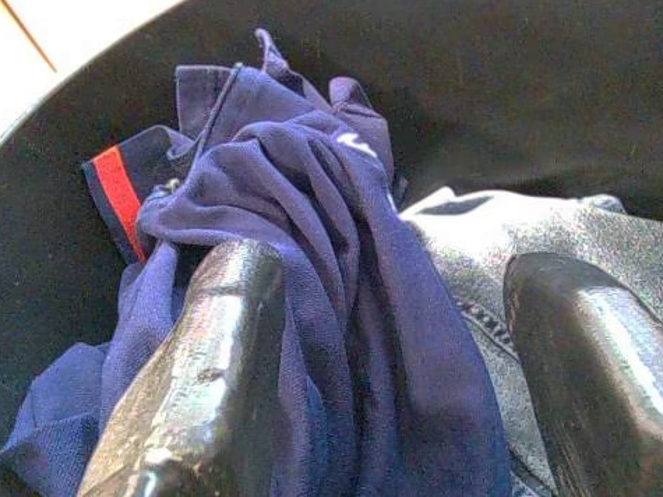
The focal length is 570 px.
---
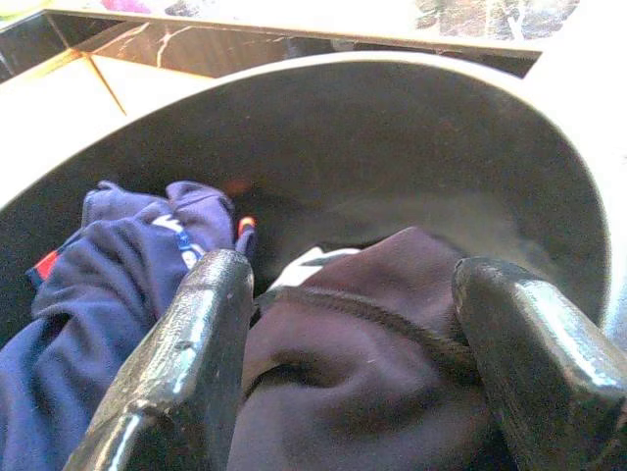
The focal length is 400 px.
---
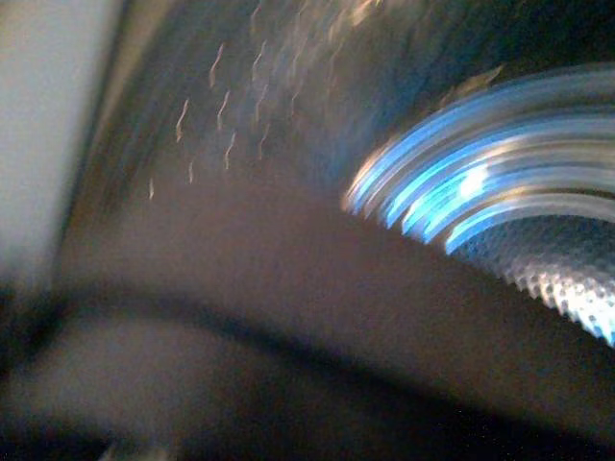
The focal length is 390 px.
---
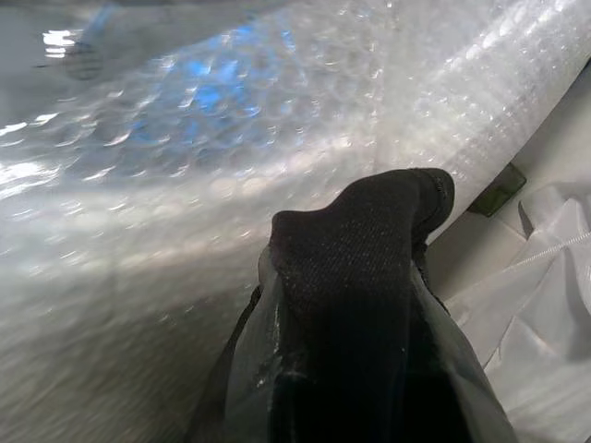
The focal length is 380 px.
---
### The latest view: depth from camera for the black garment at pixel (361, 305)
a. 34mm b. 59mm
b. 59mm

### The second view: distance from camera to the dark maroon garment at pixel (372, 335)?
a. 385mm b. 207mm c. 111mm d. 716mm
c. 111mm

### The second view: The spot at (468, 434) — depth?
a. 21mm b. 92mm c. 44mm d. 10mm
b. 92mm

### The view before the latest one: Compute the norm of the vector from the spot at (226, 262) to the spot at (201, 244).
7mm

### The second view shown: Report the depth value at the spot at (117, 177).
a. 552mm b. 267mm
b. 267mm

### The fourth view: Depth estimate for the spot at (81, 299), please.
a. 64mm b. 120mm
b. 120mm

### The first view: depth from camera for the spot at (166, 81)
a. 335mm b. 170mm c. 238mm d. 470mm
c. 238mm

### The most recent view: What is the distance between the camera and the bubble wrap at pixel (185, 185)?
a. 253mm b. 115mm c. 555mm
b. 115mm

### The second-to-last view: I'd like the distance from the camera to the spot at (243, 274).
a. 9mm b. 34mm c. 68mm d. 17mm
c. 68mm

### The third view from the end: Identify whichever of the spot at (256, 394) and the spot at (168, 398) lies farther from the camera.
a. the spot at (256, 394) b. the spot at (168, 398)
a. the spot at (256, 394)

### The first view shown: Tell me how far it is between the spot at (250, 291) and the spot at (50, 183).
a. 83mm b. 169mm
b. 169mm

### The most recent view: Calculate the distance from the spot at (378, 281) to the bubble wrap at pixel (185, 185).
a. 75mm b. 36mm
a. 75mm

